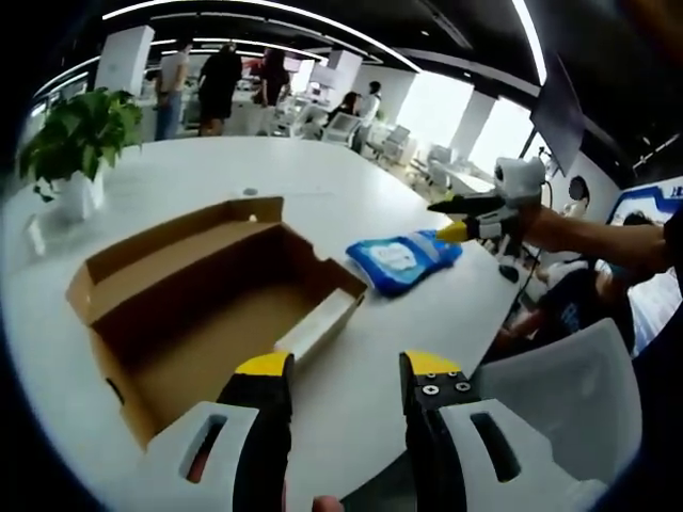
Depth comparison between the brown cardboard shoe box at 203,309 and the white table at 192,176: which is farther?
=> The white table
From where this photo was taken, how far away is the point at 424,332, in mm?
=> 353 mm
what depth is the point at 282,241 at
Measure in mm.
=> 312 mm
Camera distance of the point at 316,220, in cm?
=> 50.9 cm
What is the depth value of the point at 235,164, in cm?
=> 61.1 cm
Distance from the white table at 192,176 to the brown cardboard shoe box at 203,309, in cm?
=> 44.7 cm
